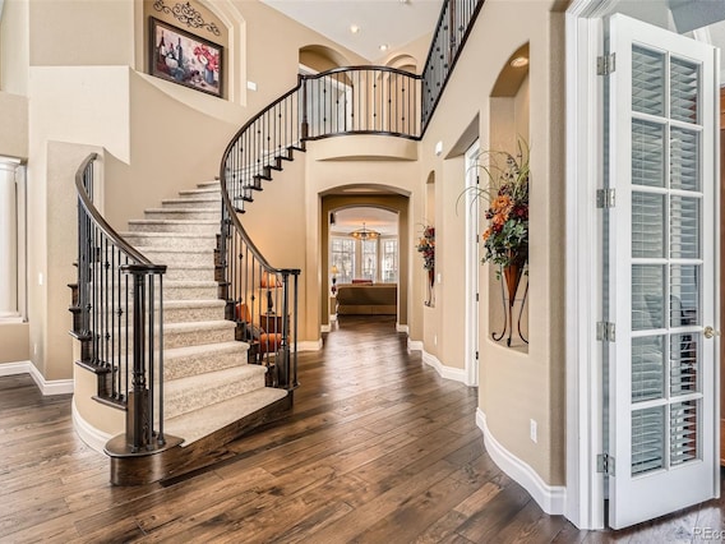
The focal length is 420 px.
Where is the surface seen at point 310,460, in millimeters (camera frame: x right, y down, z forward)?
(-340, 1243, 2767)

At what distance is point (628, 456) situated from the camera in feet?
6.62

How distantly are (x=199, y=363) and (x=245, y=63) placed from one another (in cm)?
585

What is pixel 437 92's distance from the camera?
5.31 m

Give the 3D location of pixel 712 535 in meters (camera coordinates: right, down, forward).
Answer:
(1.64, 1.23, 1.94)

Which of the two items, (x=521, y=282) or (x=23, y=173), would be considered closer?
(x=521, y=282)

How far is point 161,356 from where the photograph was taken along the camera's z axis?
8.75ft

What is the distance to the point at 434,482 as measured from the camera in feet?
8.14

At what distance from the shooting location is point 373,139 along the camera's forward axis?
247 inches

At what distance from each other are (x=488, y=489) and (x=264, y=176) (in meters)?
4.98

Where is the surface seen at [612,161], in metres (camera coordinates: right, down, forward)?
(1.20, -0.53, 2.00)

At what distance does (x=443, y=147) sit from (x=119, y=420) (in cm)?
402

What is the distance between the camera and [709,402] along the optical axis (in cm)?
220

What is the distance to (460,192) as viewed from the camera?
4.66m

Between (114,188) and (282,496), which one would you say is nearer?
(282,496)

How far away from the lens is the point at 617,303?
1994 mm

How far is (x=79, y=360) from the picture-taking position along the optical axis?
3.23 meters

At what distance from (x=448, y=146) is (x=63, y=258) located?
13.8ft

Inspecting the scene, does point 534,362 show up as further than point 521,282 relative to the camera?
No

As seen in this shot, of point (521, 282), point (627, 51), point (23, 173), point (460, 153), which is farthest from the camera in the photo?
point (23, 173)

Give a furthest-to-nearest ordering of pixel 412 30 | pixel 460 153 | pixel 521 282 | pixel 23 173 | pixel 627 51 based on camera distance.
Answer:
1. pixel 412 30
2. pixel 23 173
3. pixel 460 153
4. pixel 521 282
5. pixel 627 51

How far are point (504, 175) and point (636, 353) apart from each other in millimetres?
1415

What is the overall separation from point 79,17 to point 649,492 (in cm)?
752
